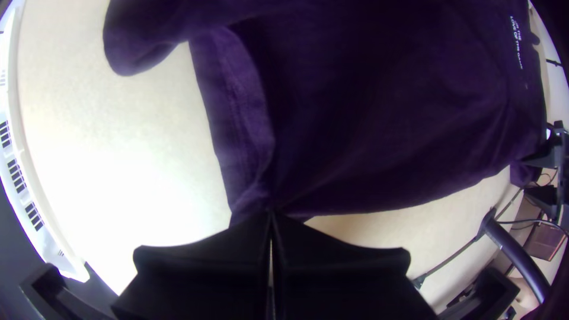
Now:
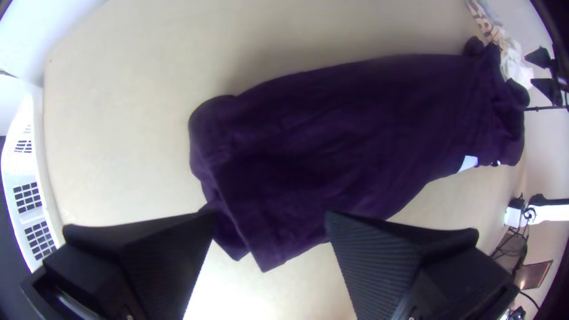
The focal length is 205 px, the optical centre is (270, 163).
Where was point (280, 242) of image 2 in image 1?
moved
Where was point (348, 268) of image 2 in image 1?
on the gripper
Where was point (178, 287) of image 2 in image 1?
on the gripper
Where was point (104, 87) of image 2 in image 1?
out of view
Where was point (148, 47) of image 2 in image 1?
out of view
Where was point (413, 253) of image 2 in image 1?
on the gripper
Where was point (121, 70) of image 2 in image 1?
out of view
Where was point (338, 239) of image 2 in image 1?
on the gripper
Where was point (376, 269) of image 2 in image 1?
on the gripper
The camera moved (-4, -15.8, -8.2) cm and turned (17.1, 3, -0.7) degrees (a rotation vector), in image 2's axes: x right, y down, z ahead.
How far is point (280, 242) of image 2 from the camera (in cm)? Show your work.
In image 1: it moved, so can't triangulate
Estimated depth: about 13.3 cm
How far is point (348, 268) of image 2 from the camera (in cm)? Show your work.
In image 1: it moves with the camera, so can't triangulate
Estimated depth: about 8.5 cm
